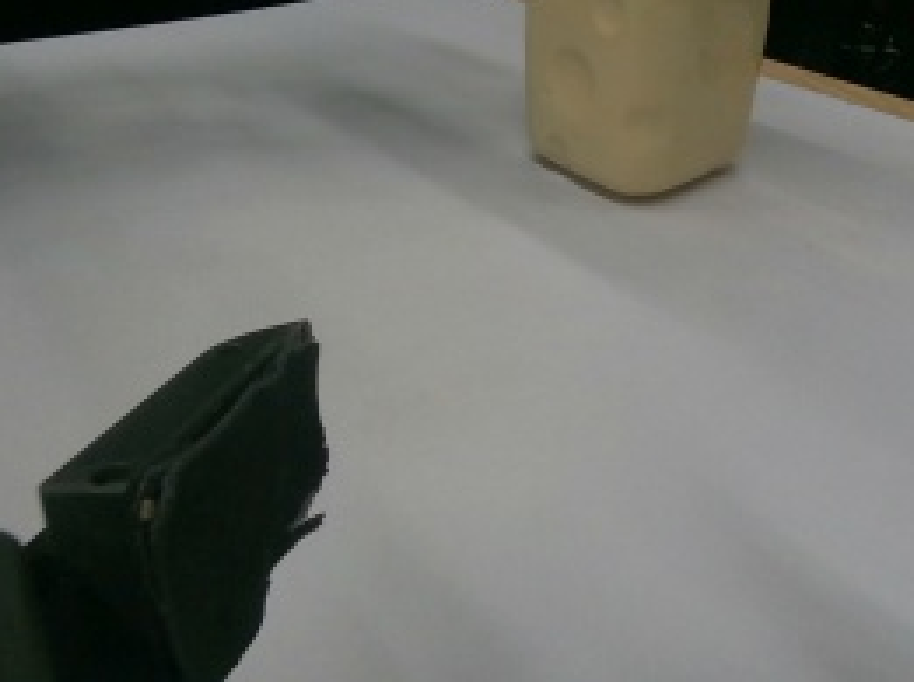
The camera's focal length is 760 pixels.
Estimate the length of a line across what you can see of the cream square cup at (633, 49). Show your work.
True span ≈ 9.9 cm
Edge pixels: (528, 46), (763, 54)
Apparent span = √((763 − 528)² + (54 − 46)²) = 235 px
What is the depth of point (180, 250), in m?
0.290
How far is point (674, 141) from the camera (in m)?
0.315
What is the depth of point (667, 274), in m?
0.285
